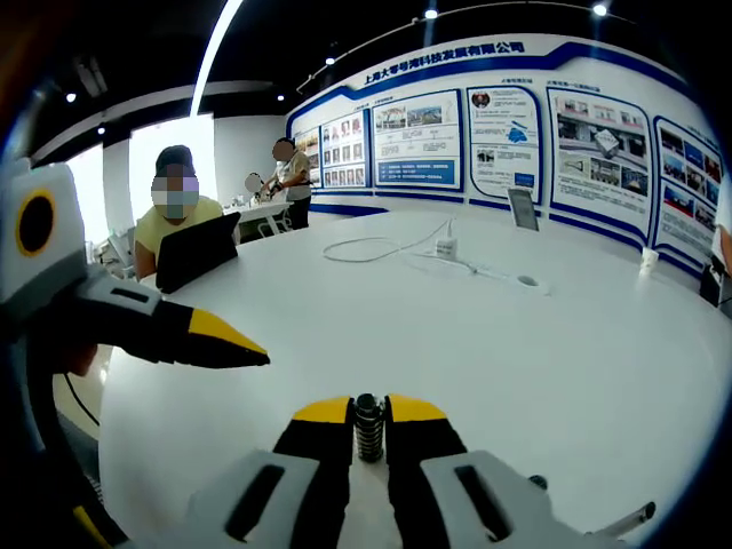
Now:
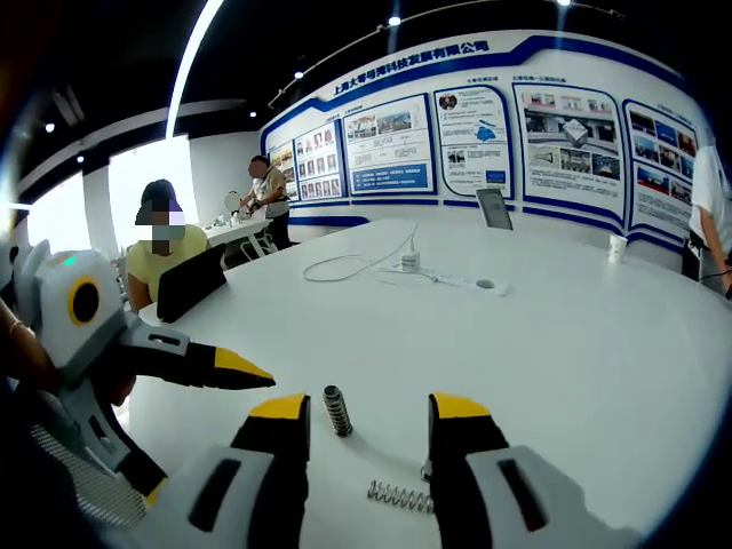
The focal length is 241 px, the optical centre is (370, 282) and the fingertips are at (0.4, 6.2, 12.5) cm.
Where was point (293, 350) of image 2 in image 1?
[306, 334]
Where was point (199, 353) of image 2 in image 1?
[172, 316]
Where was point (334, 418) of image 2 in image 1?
[363, 438]
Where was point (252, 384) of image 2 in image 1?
[240, 362]
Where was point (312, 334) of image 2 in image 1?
[331, 317]
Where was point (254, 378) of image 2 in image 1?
[242, 351]
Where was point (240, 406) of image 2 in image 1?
[236, 393]
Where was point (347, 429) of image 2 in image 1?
[376, 453]
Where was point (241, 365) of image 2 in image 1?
[227, 334]
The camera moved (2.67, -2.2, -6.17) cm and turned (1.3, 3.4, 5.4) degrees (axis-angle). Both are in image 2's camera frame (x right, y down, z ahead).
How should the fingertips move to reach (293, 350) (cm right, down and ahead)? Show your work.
Match in image 1: (306, 334)
Lens distortion: small
Without the rotation = (306, 334) rotated by (-1.3, -3.4, -5.4) degrees = (296, 347)
Parallax in x = 296 − 293 = 3 px, too small to triangulate
Depth ≈ 30.2 cm
Right of the camera ≈ -10.3 cm
Down from the camera ≈ 9.1 cm
Offset = (right, down, depth) − fingertips = (-10.3, 9.1, 30.2) − (0.4, 6.2, 12.5) = (-10.7, 2.9, 17.7) cm
Would the fingertips close on that exact spot? no
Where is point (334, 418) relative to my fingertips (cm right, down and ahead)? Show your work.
Match in image 1: (363, 438)
Lens distortion: too large to triangulate
Depth ≈ 17.2 cm
Right of the camera ≈ -2.9 cm
Down from the camera ≈ 11.0 cm
Offset = (right, down, depth) − fingertips = (-2.9, 11.0, 17.2) − (0.4, 6.2, 12.5) = (-3.3, 4.8, 4.7) cm
Would the fingertips close on that exact spot? no
